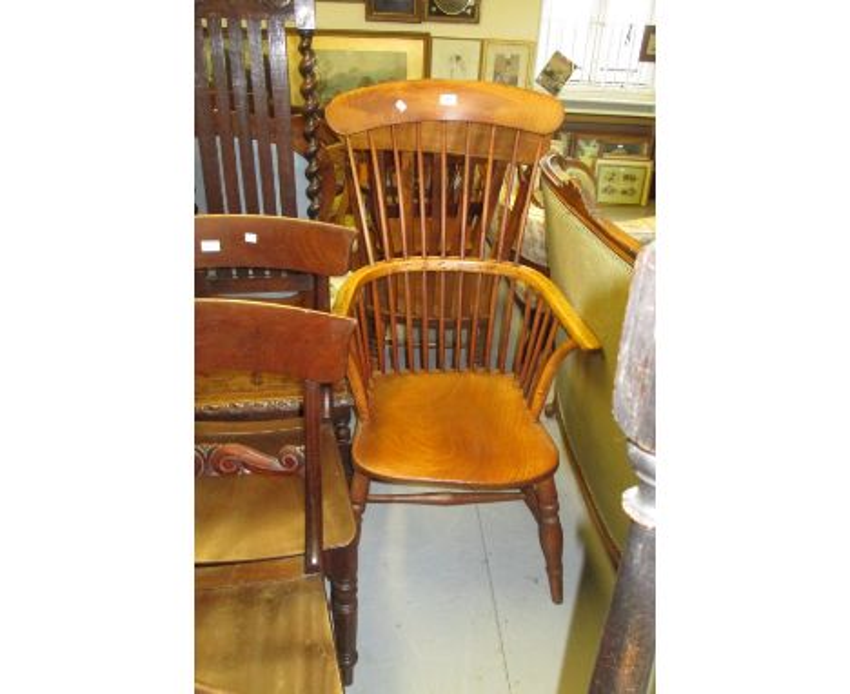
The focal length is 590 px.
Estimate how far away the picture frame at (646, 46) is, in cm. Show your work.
Edge pixels: (647, 24), (647, 62)
Actual size ≈ 29.7 cm
Size in pixels = 62 - 24 = 38 px
Distance from the camera = focal length × actual size / size in pixels = 590 × 29.7 / 38 = 461.1 cm
